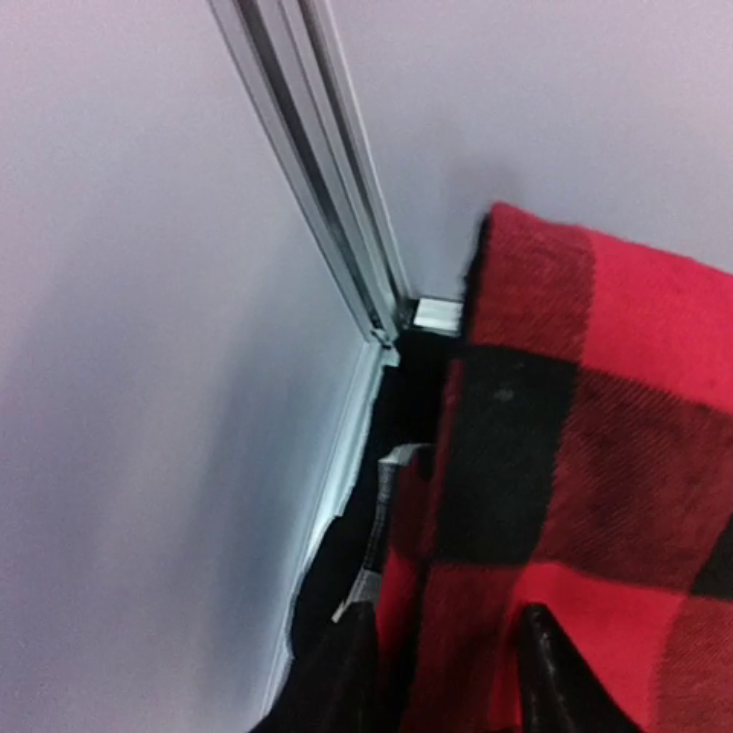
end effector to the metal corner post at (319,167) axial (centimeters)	18.0
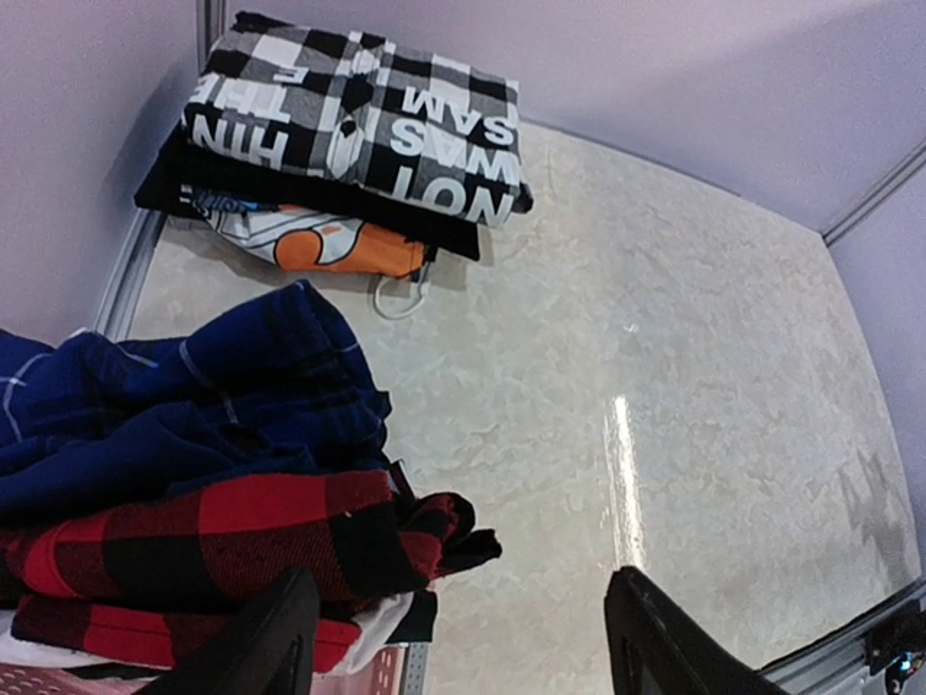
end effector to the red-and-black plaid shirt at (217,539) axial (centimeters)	2.3
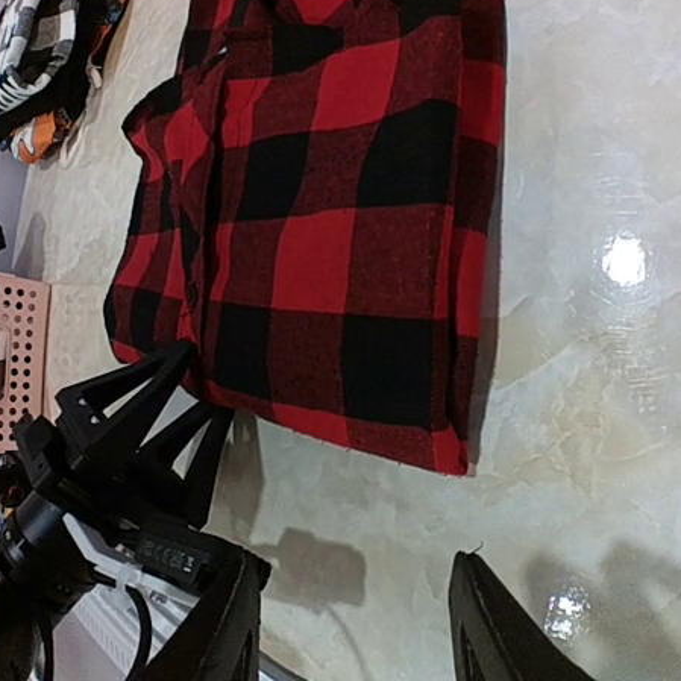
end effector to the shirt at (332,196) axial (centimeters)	14.8
